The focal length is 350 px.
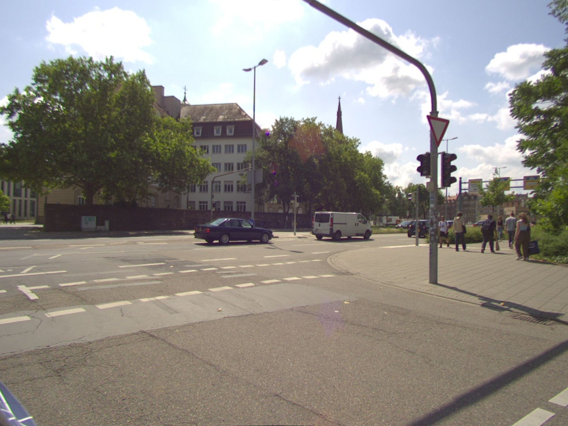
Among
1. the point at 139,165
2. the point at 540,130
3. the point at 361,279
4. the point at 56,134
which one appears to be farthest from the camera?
the point at 56,134

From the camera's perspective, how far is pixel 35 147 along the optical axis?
93.3 feet

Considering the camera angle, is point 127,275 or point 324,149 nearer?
point 127,275

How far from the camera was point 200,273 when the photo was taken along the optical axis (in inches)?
398

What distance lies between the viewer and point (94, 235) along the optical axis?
106 feet

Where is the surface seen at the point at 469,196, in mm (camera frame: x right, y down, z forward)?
(26373, -2261, 50743)

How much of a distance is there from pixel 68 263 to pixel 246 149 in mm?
50883

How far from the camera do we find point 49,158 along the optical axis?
28314 millimetres

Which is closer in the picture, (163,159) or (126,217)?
(163,159)

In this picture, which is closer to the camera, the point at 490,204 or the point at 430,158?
the point at 430,158

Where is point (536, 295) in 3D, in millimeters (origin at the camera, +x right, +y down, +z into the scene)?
(5602, 1790, 7968)

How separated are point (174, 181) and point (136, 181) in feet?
16.2

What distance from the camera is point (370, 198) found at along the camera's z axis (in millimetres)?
70511

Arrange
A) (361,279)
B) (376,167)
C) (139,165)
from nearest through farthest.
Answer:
(361,279)
(139,165)
(376,167)

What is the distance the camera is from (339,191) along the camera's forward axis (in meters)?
56.8

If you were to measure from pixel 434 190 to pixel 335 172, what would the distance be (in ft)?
169

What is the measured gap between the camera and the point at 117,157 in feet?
96.3

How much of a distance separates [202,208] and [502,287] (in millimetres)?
56927

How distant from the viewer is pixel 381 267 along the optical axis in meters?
13.0

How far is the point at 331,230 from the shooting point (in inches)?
942

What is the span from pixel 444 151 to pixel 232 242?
1265cm

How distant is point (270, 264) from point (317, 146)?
149 feet

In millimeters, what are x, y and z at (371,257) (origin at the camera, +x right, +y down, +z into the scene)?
(4146, 2049, 16927)
